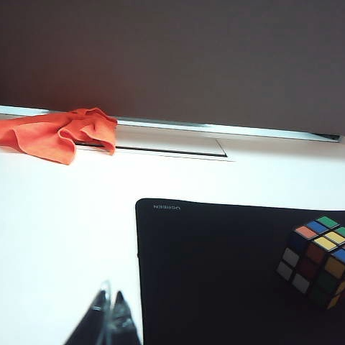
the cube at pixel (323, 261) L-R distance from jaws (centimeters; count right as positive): 17.2
